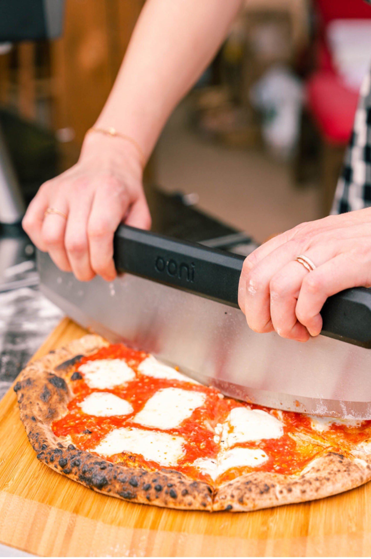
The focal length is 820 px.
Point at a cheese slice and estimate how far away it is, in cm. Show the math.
Location: (143, 445)
Opposite edges: (101, 440), (183, 450)
Span in pixels = √((183 − 101)² + (450 − 440)²) = 83 px
Actual span ≈ 7.2 cm
Distance from the camera = focal length × actual span / span in pixels = 820 × 7.2 / 83 = 71.1 cm
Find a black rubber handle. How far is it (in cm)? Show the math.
Location: (178, 263)
Opposite edges: (114, 243), (237, 282)
Span in pixels = √((237 − 114)² + (282 − 243)²) = 129 px
Actual span ≈ 11.7 cm
Distance from the camera = focal length × actual span / span in pixels = 820 × 11.7 / 129 = 74.4 cm
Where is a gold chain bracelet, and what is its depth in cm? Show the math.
Location: (122, 137)
Opposite edges: (92, 126), (145, 157)
Span in pixels = √((145 − 92)² + (157 − 126)²) = 61 px
Actual span ≈ 6.6 cm
Distance from the camera = focal length × actual span / span in pixels = 820 × 6.6 / 61 = 88.7 cm
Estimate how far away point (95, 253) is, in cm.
78.5
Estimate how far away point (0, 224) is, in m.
1.093
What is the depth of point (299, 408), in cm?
72.3
